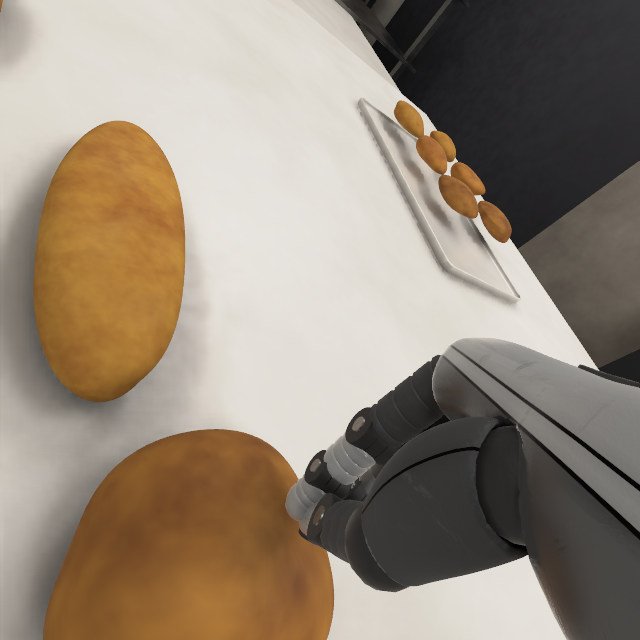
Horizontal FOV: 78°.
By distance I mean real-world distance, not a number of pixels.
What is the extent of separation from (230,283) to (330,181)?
36.1 cm

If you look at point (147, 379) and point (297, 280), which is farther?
point (297, 280)

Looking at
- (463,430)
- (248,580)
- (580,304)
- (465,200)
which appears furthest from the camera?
(580,304)

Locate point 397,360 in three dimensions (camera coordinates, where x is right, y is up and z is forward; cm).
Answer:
(9.3, -4.9, 47.4)

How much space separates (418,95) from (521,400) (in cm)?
361.8

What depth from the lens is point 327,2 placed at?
80.72 inches

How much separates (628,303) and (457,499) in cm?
192.4

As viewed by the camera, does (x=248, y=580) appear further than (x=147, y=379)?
No

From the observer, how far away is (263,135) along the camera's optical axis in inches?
23.40

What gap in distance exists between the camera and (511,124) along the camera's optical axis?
244.3cm

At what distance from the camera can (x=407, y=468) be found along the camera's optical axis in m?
0.088

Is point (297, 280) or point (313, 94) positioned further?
point (313, 94)

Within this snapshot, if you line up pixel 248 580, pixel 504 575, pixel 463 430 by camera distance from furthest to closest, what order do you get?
pixel 504 575, pixel 248 580, pixel 463 430

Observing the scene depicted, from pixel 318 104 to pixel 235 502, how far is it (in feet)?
2.872

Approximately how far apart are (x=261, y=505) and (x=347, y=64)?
4.787 feet

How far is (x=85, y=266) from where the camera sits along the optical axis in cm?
22.3

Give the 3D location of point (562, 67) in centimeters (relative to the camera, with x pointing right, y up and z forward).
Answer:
(138.7, 144.4, 226.2)

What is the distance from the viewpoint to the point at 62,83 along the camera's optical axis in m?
0.380

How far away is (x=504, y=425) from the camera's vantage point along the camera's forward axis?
0.284 ft

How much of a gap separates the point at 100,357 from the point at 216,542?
0.369 feet

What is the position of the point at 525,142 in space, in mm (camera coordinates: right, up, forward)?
(1220, 1054, 2347)

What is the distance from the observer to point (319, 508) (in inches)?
5.55

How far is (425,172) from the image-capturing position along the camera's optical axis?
3.531ft
